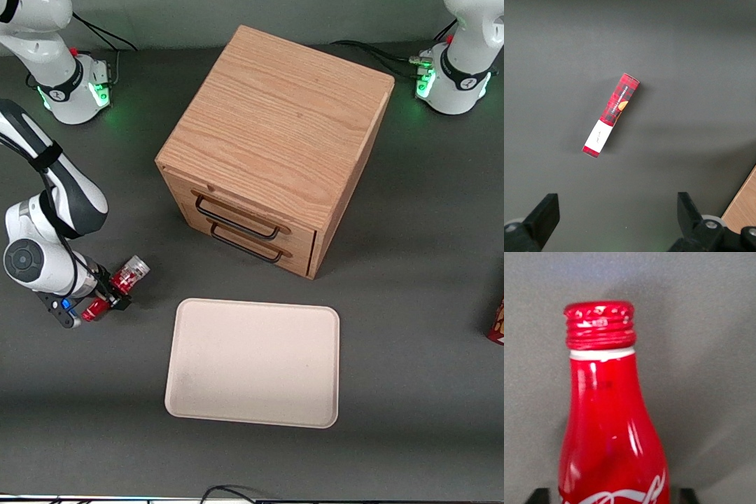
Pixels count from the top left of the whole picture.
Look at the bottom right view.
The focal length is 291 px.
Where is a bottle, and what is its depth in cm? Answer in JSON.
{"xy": [611, 444], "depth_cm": 10.6}
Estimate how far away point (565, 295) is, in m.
0.138
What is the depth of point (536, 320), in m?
0.141
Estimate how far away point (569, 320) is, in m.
0.111
